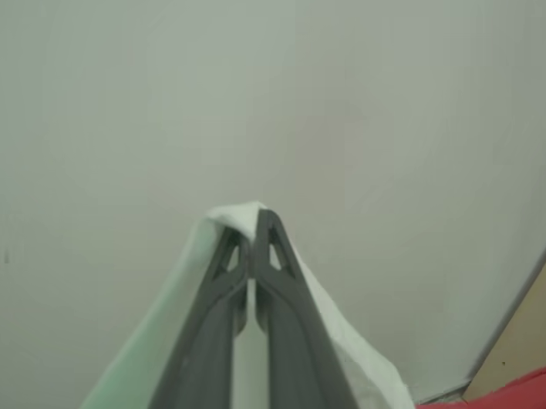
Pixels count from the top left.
Depth ordering question: point column 15, row 2 in front of point column 187, row 11 relative to the camera?
Answer: yes
Depth ordering question: point column 90, row 95 in front of point column 156, row 292 relative to the camera?
Answer: yes
Give the depth of point column 79, row 98 relative to the camera. Use centimetres. Number only.
Answer: 35.1
Compute the depth of point column 8, row 216 in camera coordinates. Use centimetres. Number only.
Answer: 34.8
What depth does the camera see point column 164, row 4 at (centimetres)? Number only.
Answer: 36.4
how far is point column 90, row 95 from point column 79, row 98 in real life
Use centimetres. Number only.
Answer: 1.1
